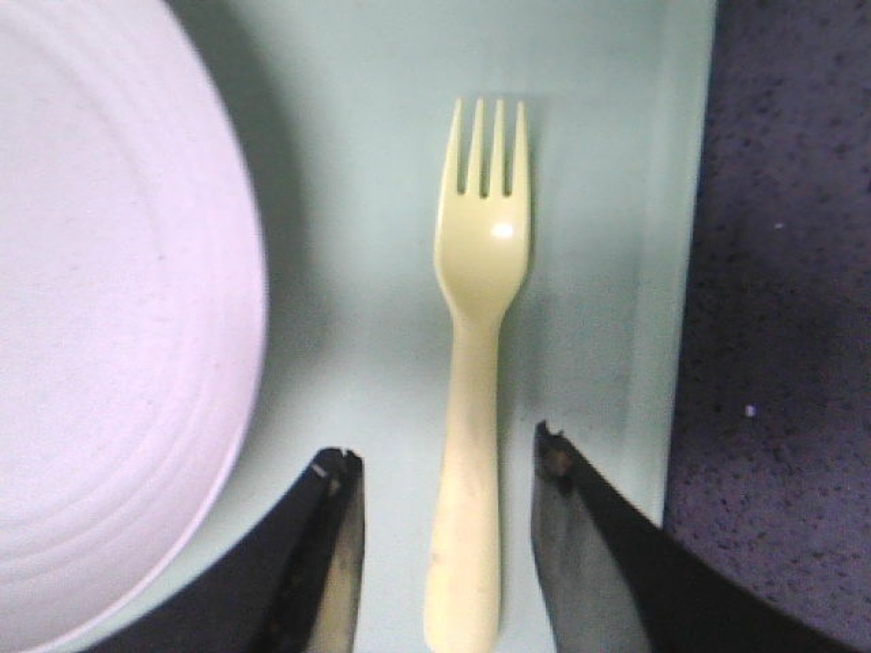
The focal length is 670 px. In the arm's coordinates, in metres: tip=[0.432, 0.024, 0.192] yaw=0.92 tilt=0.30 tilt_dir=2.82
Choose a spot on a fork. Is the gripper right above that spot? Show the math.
Fork: pixel (482, 231)
Spot straight below the gripper: (472, 404)
Gap right in the picture ≈ 0.004 m
Gap up in the picture ≈ 0.048 m
Picture right, in the arm's axes = (cos(yaw), sin(yaw)) = (cos(0.92), sin(0.92)) = (0.606, 0.796)
Picture up, in the arm's axes = (-sin(yaw), cos(yaw)) = (-0.796, 0.606)
Move = gap right × picture right + gap up × picture up = 0.004 × (0.606, 0.796) + 0.048 × (-0.796, 0.606) = (-0.036, 0.032) m
Target = tip + move = (0.432, 0.024) + (-0.036, 0.032) = (0.396, 0.056) m
Distance to move = √((-0.036)² + 0.032²) = 0.048 m
Lined up (within 0.02 m)? 0.048 ≥ 0.02, so no
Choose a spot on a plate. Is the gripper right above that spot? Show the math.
Plate: pixel (134, 306)
Spot straight below the gripper: (472, 404)
Gap right in the picture ≈ -0.097 m
Gap up in the picture ≈ 0.029 m
Picture right, in the arm's axes = (cos(yaw), sin(yaw)) = (cos(0.92), sin(0.92)) = (0.606, 0.796)
Picture up, in the arm's axes = (-sin(yaw), cos(yaw)) = (-0.796, 0.606)
Move = gap right × picture right + gap up × picture up = -0.097 × (0.606, 0.796) + 0.029 × (-0.796, 0.606) = (-0.082, -0.060) m
Target = tip + move = (0.432, 0.024) + (-0.082, -0.060) = (0.350, -0.036) m
Distance to move = √((-0.082)² + (-0.060)²) = 0.102 m
Lined up (within 0.02 m)? 0.102 ≥ 0.02, so no
